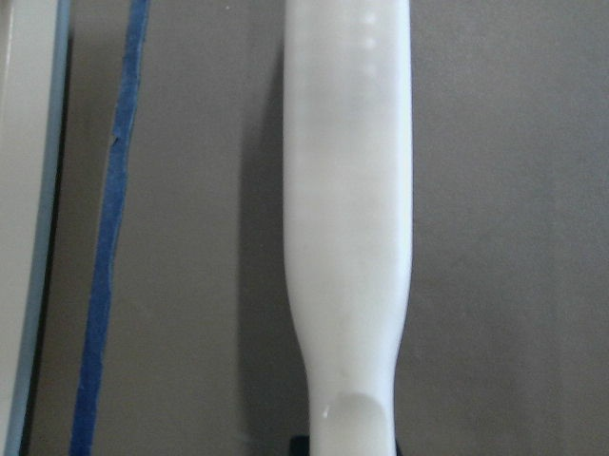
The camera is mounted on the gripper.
what is distance of point (x=293, y=228) to the camera
Answer in cm. Tell me briefly.

Looks like 14.4 centimetres.

Work out how far point (x=577, y=84) is from the camera's viewpoint. Answer in cm. Tell me briefly.

Close to 20.7 centimetres.

Please determine how far apart point (x=577, y=84) and point (x=450, y=375) are. Answer in cm. Tell me briefly.

Roughly 14.8 centimetres.

Which is nearer to us in this shot, point (x=393, y=176) or point (x=450, y=375)? Answer in a sentence.

Point (x=393, y=176) sits closer.

At what distance from the camera does point (x=173, y=146) appear, in cm? Tell me briefly.

Around 20.7 centimetres.

From where this photo was taken, how far away is point (x=285, y=302), in cm? Answer in a sentence.

It's 19.6 centimetres away.

